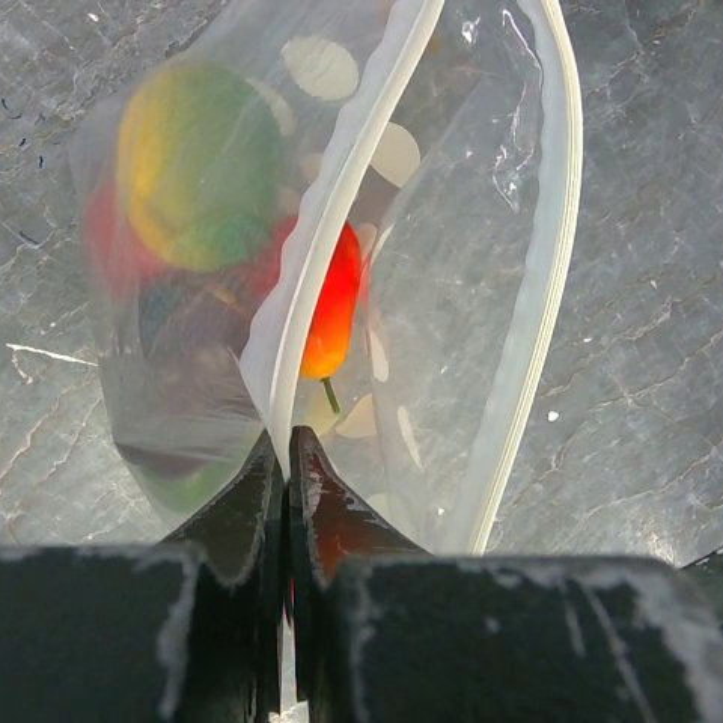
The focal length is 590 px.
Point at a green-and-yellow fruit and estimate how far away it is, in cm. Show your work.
Position in the image: (201, 167)
Edge pixels: (188, 271), (210, 64)
Apparent size = sqrt((210 - 188)^2 + (271 - 64)^2) = 208 px
True size: about 11.7 cm
Distance from the camera = focal length * true size / apparent size = 590 * 11.7 / 208 = 33.2 cm
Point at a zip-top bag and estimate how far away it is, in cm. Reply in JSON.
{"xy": [184, 347], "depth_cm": 32.8}
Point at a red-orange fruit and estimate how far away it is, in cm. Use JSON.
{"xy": [333, 302], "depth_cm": 26.7}
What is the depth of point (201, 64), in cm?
32.6
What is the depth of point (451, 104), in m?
0.35
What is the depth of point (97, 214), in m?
0.33
